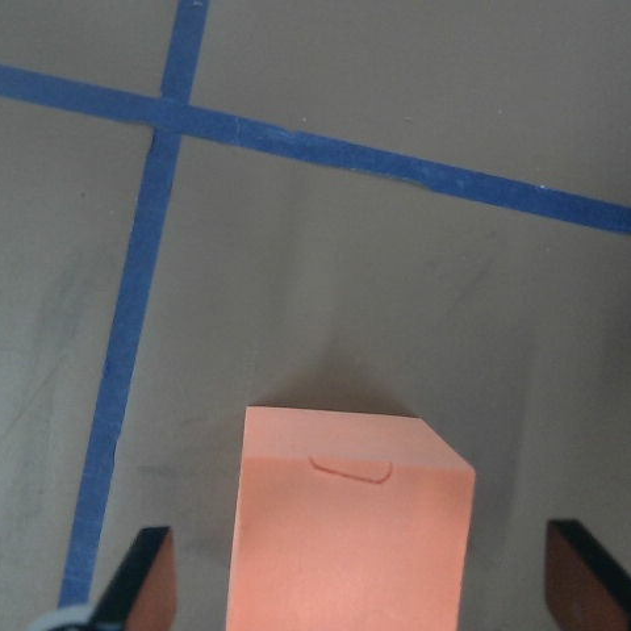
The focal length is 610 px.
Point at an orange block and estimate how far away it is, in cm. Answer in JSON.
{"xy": [352, 519], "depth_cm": 15.5}
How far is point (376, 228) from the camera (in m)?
0.21
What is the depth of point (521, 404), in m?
0.22
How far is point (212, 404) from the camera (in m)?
0.21
